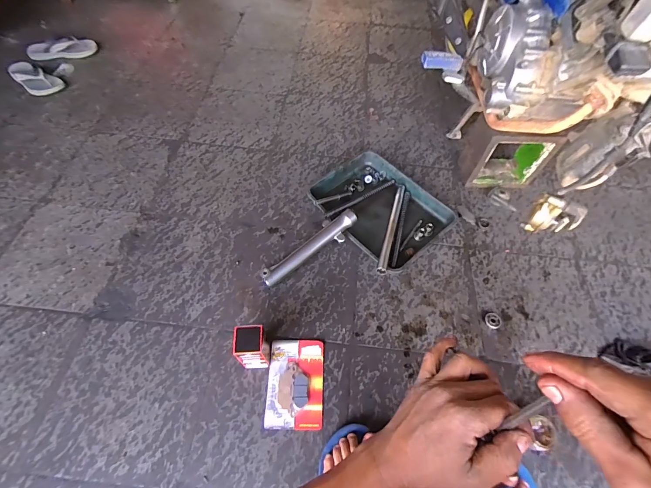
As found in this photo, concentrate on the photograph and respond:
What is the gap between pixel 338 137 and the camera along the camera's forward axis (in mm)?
1083

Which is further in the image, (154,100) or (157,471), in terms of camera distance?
(154,100)

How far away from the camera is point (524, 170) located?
3.121 feet

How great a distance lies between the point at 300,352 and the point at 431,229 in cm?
46.9

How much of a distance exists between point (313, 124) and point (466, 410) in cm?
101.0

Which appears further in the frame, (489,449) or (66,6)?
(66,6)

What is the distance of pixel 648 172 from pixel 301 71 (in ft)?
4.077

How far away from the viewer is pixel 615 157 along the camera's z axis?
0.489 meters

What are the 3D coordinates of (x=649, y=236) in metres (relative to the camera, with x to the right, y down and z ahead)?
(0.919, -0.020, 0.916)

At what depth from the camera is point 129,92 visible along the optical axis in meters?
1.126

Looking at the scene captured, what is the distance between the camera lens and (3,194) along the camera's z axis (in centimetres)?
88.5

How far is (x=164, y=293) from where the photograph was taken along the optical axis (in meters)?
0.776

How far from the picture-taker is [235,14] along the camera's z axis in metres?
1.452

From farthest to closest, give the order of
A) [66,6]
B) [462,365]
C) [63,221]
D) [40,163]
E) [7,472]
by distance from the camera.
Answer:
[66,6], [40,163], [63,221], [7,472], [462,365]

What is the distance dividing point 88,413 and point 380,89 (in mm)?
1288

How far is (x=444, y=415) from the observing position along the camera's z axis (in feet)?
0.905

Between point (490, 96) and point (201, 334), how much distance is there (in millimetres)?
872

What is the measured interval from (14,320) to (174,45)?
1.130 m

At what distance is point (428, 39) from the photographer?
145.3cm

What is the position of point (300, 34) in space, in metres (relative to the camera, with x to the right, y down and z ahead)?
(-0.109, -0.898, 1.385)

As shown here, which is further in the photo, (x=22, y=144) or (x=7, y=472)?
(x=22, y=144)

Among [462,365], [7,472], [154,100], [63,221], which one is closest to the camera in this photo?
[462,365]

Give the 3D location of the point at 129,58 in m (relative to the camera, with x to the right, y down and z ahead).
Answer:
(-0.744, -0.705, 1.227)
